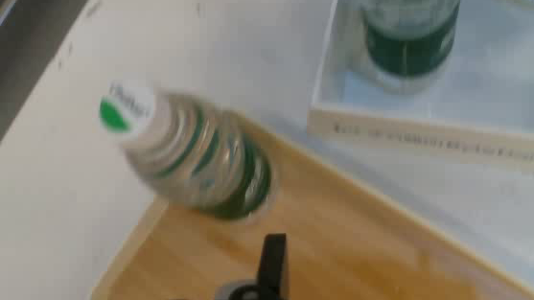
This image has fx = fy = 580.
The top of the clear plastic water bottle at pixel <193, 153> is 19.2 cm above the table.
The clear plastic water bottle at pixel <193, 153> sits 29.2 cm from the camera.
